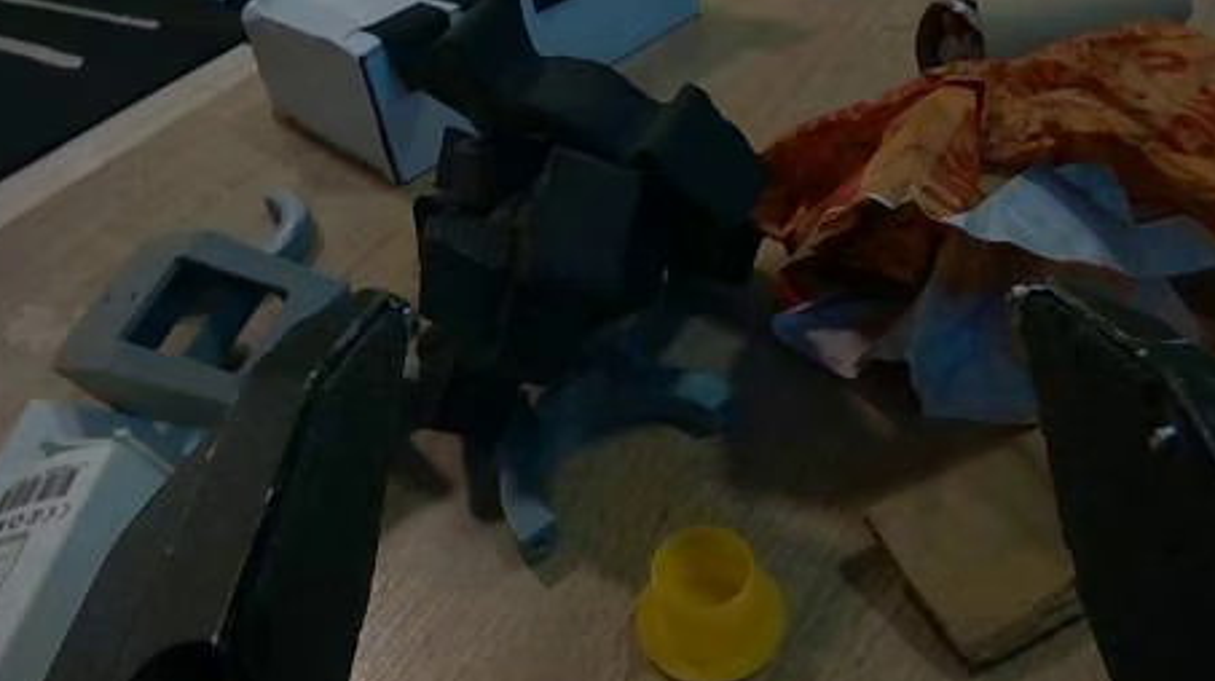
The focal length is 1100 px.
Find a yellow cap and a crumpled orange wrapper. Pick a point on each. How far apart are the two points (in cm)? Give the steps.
Yellow cap: pixel (714, 601), depth ≈ 23.2 cm
Crumpled orange wrapper: pixel (1058, 146), depth ≈ 25.1 cm
Difference across the image ≈ 12.6 cm
Depth difference = 25.1 - 23.2 = 1.9 cm
Distance = √(difference across the image² + depth difference²) = √(12.6² + 1.9²) = 12.7 cm
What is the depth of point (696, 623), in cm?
22.2
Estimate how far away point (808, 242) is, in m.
0.264
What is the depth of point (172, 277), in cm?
29.6
